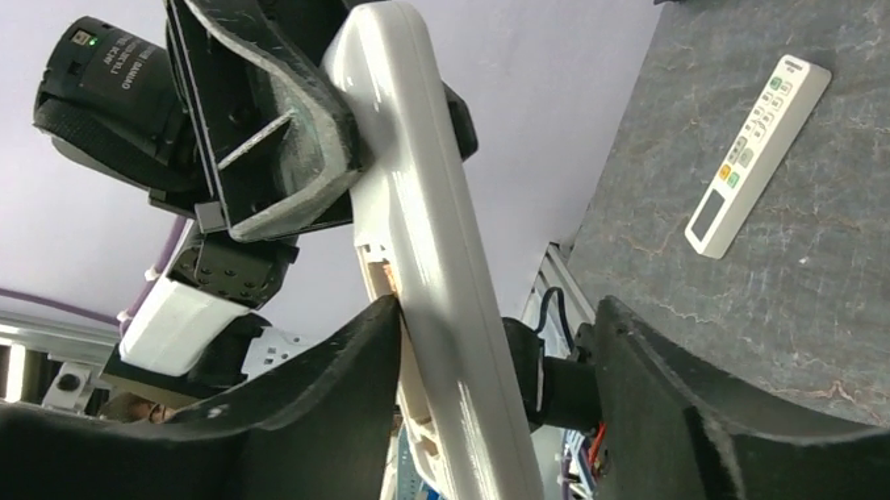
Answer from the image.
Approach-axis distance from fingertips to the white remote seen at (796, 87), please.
22.8 centimetres
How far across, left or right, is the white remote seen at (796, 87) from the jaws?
right by 19.1 centimetres
